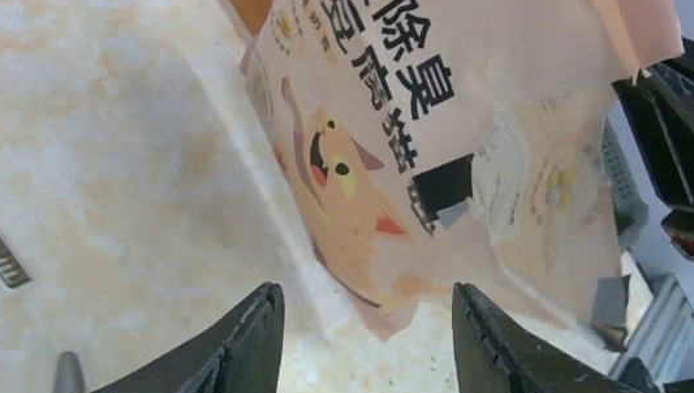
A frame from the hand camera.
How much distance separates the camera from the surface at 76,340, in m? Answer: 0.373m.
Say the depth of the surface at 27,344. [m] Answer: 0.356m.
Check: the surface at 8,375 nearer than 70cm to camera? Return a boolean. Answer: True
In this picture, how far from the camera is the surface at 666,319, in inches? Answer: 32.1in.
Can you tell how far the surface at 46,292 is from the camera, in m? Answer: 0.373m.
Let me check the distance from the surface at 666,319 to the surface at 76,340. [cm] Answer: 79.8cm.
